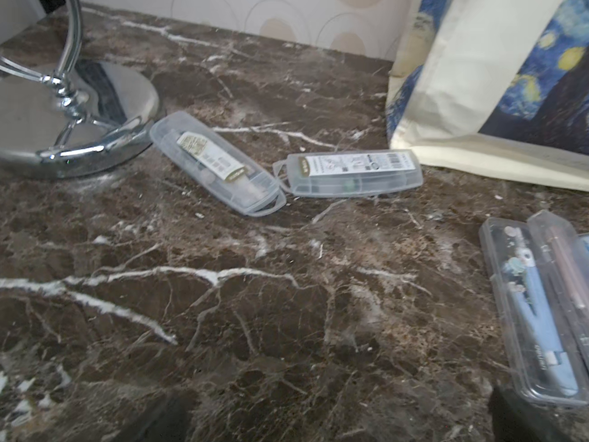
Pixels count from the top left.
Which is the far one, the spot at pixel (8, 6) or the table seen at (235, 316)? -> The spot at pixel (8, 6).
